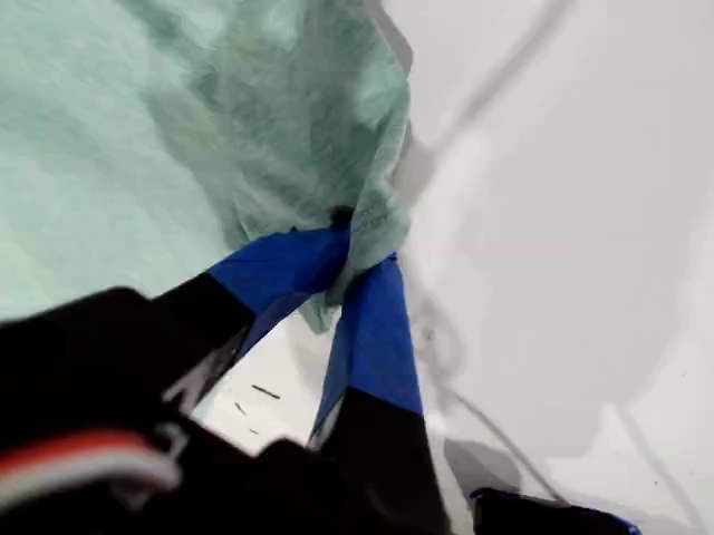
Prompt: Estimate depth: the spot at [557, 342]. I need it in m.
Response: 0.23m from the camera.

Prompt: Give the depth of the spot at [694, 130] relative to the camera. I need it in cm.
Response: Depth: 17cm.

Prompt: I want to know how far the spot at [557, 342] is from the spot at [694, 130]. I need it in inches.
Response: 4in

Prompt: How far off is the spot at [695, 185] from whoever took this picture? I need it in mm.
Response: Roughly 179mm from the viewpoint.

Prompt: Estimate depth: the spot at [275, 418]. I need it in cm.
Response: 30cm from the camera.

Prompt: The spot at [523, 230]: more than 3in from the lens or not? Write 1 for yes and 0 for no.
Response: 1

